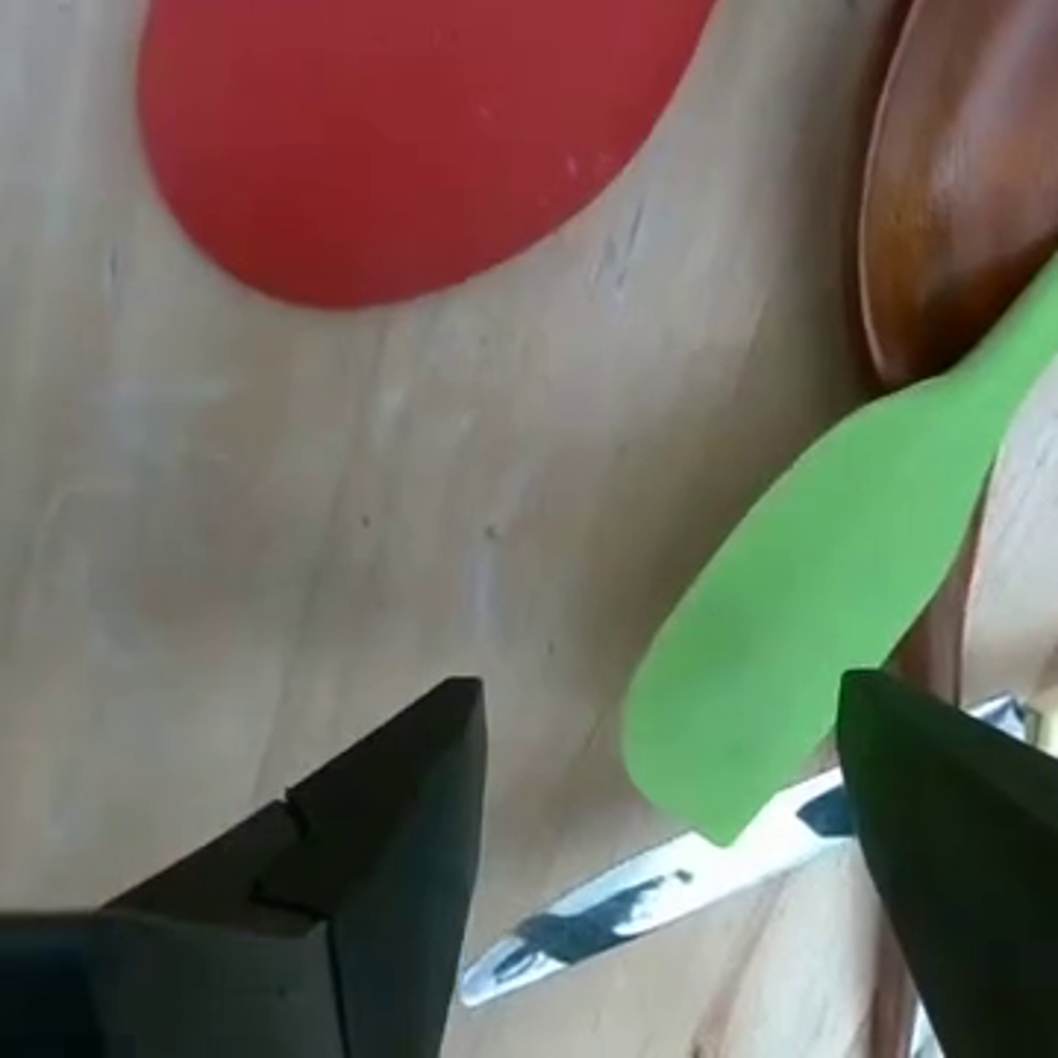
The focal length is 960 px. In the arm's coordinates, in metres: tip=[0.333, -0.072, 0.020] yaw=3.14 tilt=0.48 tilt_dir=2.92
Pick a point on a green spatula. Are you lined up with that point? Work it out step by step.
Green spatula: pixel (809, 592)
Going straight down, the gripper lands at: (553, 605)
Error right in the picture: about 0.029 m
Error up in the picture: about 0.003 m
Picture right, in the arm's axes = (cos(yaw), sin(yaw)) = (cos(3.14), sin(3.14)) = (-1.000, 0.002)
Picture up, in the arm's axes = (-sin(yaw), cos(yaw)) = (-0.002, -1.000)
Move = error right * picture right + error up * picture up = 0.029 * (-1.000, 0.002) + 0.003 * (-0.002, -1.000) = (-0.029, -0.003) m
Target = tip + move = (0.333, -0.072) + (-0.029, -0.003) = (0.304, -0.075) m
Distance to move = sqrt((-0.029)^2 + (-0.003)^2) = 0.029 m
Lined up (within 0.02 m)? 0.029 >= 0.02, so no
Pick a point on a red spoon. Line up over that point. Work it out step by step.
Red spoon: pixel (386, 133)
Going straight down, the gripper lands at: (553, 605)
Error right in the picture: about -0.019 m
Error up in the picture: about 0.060 m
Picture right, in the arm's axes = (cos(yaw), sin(yaw)) = (cos(3.14), sin(3.14)) = (-1.000, 0.002)
Picture up, in the arm's axes = (-sin(yaw), cos(yaw)) = (-0.002, -1.000)
Move = error right * picture right + error up * picture up = -0.019 * (-1.000, 0.002) + 0.060 * (-0.002, -1.000) = (0.019, -0.060) m
Target = tip + move = (0.333, -0.072) + (0.019, -0.060) = (0.352, -0.132) m
Distance to move = sqrt(0.019^2 + (-0.060)^2) = 0.063 m
Lined up to begin with (within 0.02 m)? 0.063 >= 0.02, so no
